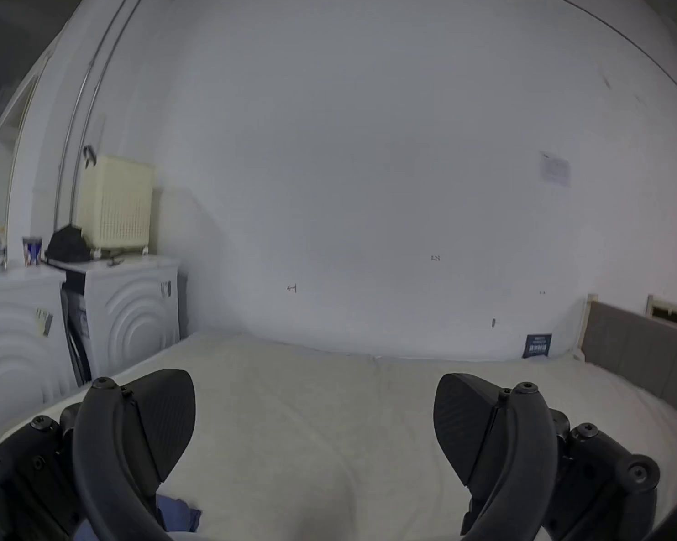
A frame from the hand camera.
**Question:** between the point at (x=333, y=367) and the point at (x=238, y=312) which is further from camera
**Answer:** the point at (x=238, y=312)

**Question:** Depth reading at the point at (x=342, y=264)?
**Answer:** approximately 1169 millimeters

**Question:** how far away is the point at (x=474, y=81) from the camera in this shot
**Answer:** approximately 976 millimeters

**Question:** Work out how far the point at (x=280, y=357) is from the camera's viewpoint.
**Answer:** approximately 1003 millimeters

